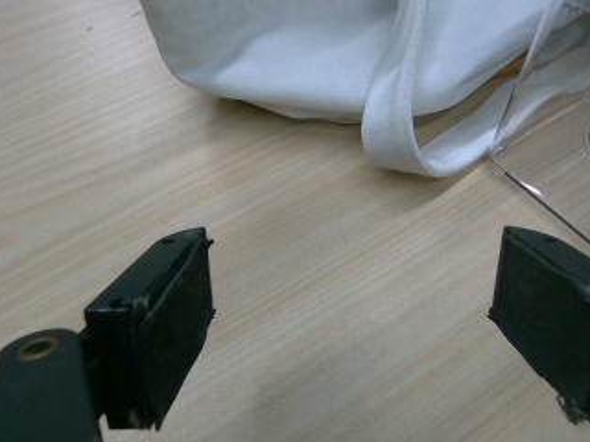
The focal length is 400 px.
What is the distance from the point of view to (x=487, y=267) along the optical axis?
151 millimetres

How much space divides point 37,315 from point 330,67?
158mm

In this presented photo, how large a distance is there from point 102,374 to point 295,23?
169mm

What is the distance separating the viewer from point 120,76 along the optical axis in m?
0.24

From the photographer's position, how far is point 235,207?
0.591 feet

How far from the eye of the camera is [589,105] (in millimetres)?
192

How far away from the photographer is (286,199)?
180mm

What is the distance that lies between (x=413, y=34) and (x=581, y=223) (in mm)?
105

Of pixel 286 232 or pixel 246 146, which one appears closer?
pixel 286 232

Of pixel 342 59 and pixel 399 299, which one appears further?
pixel 342 59

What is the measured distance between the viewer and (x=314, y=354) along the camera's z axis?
0.458 feet

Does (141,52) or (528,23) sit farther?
(141,52)

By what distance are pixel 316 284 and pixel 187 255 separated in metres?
0.08

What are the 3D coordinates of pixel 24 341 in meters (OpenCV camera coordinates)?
(-0.043, 0.019, 0.066)

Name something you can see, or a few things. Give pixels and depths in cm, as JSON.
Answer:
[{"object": "bag", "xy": [301, 56], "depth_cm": 18.4}]

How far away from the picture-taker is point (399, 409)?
0.415 ft

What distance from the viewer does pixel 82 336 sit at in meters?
0.07

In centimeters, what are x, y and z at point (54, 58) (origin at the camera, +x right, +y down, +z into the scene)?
(-15.2, -10.3, 26.3)
